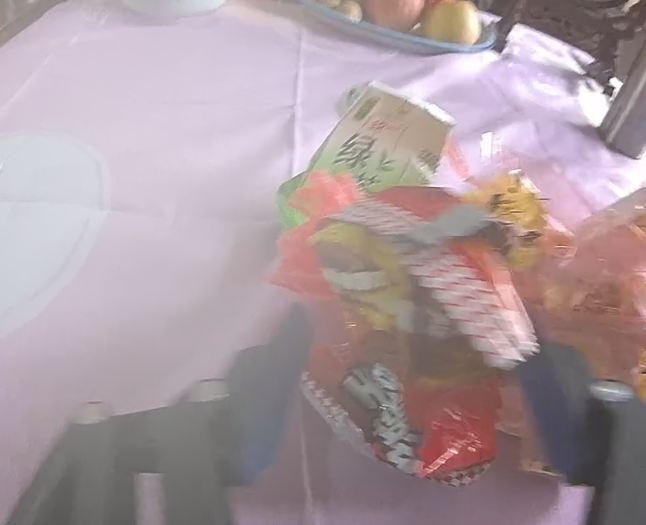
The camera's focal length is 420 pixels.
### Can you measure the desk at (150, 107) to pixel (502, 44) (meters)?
approximately 0.515 metres

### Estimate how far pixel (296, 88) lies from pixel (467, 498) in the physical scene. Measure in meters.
approximately 0.313 metres

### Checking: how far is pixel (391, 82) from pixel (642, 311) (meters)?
approximately 0.311 metres

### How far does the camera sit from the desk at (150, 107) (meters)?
approximately 0.277 metres

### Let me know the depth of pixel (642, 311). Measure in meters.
approximately 0.120 metres

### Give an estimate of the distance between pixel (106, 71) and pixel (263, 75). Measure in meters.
approximately 0.143 metres

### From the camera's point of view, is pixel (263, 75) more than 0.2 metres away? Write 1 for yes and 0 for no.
1

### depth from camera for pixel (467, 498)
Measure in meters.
approximately 0.140 metres

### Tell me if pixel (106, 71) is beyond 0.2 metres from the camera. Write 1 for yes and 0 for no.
1

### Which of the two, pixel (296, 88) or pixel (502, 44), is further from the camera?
pixel (502, 44)

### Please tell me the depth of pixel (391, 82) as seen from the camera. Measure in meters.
approximately 0.361 metres

